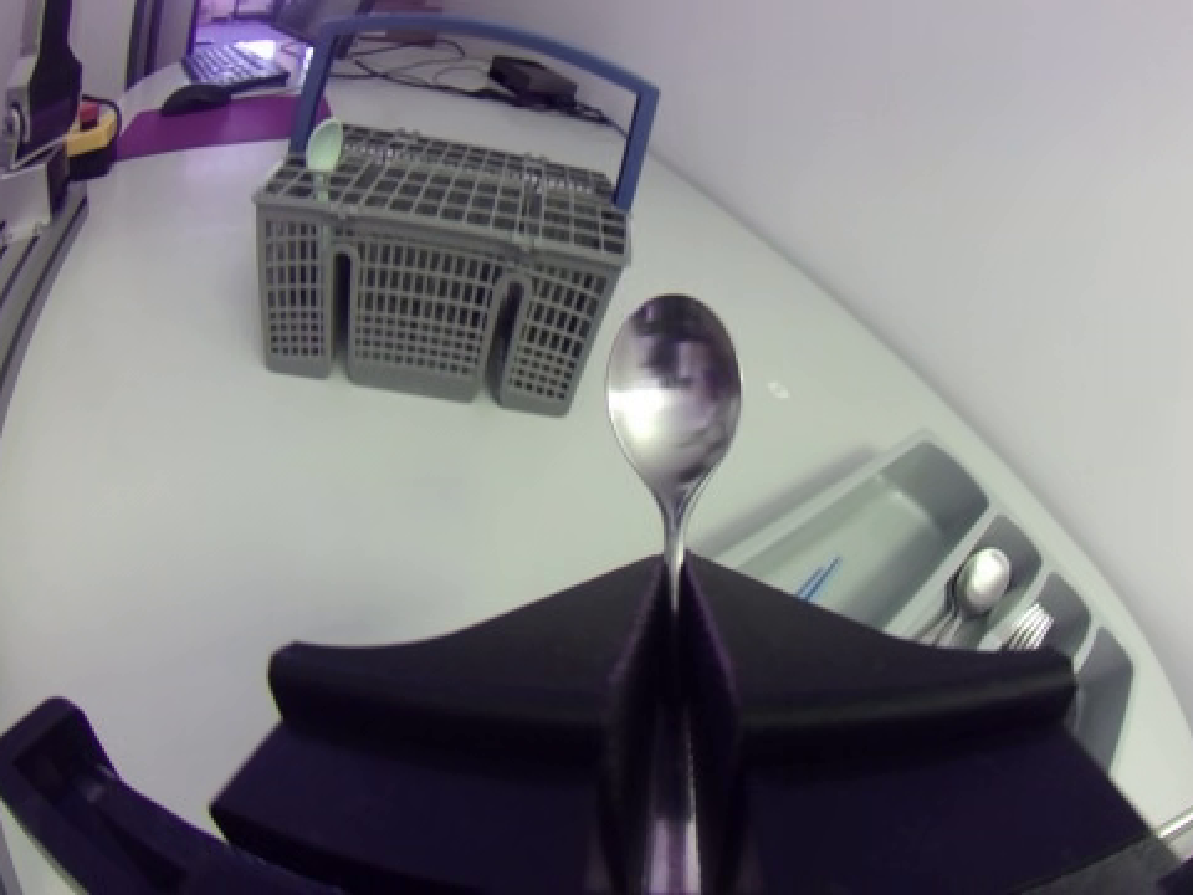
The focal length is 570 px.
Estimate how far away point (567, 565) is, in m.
0.28
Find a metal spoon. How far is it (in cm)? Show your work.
Pixel: (672, 386)
Endpoints: (622, 451), (726, 451)
Size in the image = 726 - 622 = 104 px
Actual size ≈ 2.2 cm
Depth = focal length * actual size / size in the image = 570 * 2.2 / 104 = 12.1 cm
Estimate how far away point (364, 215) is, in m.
0.24
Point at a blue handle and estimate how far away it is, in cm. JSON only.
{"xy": [423, 21], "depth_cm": 22.6}
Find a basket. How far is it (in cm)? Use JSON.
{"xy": [446, 247], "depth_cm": 26.6}
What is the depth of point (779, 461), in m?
0.42
